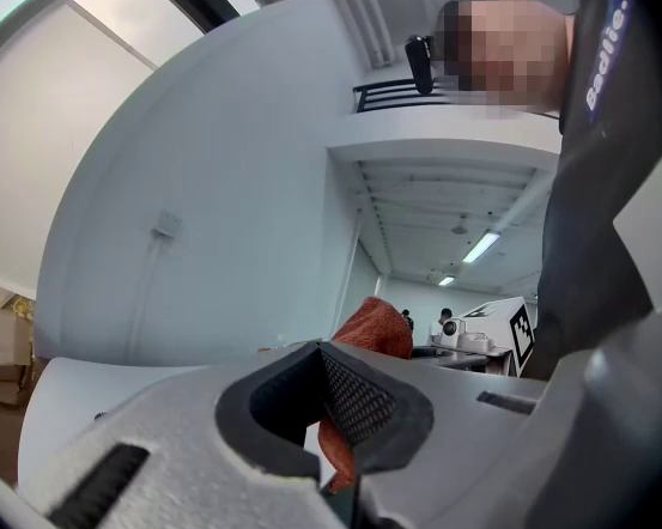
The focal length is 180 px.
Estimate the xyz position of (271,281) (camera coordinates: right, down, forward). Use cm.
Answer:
(-37.1, 11.1, 108.2)

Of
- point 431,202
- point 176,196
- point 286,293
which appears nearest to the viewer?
point 176,196

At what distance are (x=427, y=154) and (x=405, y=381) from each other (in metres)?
1.729

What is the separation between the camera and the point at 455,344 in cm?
18.3

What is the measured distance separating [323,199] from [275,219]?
646 millimetres

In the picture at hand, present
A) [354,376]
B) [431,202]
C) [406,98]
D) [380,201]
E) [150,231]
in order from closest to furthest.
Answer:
[354,376], [150,231], [406,98], [431,202], [380,201]

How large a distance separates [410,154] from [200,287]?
175.4 centimetres

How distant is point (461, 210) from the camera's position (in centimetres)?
208.0

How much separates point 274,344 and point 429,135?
1.936 meters

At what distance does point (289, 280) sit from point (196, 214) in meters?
0.754

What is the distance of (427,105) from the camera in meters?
1.187

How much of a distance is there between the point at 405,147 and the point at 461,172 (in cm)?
82.2

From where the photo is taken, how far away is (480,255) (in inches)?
96.46

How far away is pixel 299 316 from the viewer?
142.0 centimetres

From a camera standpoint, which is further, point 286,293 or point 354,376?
point 286,293

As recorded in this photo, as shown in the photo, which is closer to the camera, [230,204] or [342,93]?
[230,204]

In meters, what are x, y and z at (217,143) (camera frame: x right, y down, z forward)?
(-0.508, -0.551, 0.624)

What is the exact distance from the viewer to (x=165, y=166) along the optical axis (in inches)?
18.16

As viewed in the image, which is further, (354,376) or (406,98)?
(406,98)

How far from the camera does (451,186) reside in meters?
1.781

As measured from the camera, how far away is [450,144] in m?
1.101

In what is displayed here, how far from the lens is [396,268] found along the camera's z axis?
4.824 metres

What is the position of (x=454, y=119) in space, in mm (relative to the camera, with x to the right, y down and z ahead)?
(1034, -1162, 1069)
